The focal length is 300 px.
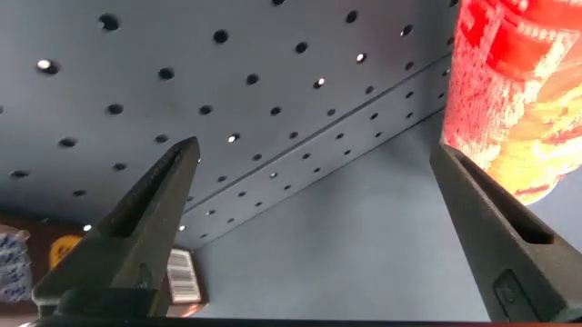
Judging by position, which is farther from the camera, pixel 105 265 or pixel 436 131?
pixel 436 131

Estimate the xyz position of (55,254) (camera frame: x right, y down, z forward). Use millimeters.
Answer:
(-111, 41, 140)

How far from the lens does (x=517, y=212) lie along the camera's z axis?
0.279 feet

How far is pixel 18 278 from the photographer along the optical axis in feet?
0.398

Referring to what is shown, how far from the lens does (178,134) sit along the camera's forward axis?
0.139 meters

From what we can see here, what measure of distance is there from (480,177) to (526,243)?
2.9 centimetres

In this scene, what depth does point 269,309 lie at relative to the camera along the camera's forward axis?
0.646 feet

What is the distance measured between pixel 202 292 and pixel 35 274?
4.14 inches

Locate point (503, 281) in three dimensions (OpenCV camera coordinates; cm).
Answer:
(5.8, 3.1, 8.0)

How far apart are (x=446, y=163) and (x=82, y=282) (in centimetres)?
11.8

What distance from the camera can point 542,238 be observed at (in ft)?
0.258

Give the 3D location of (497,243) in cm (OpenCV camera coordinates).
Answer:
(5.8, 2.1, 8.3)

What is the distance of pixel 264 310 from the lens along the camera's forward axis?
0.648 ft

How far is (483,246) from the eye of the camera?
90 mm

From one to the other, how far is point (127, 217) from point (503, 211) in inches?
4.30

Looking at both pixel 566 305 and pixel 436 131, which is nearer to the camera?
pixel 566 305

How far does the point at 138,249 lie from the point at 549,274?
9.9 cm

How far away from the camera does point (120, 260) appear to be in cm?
7.1

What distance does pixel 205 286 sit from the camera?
0.218 m

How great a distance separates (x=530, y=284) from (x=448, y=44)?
13.8cm
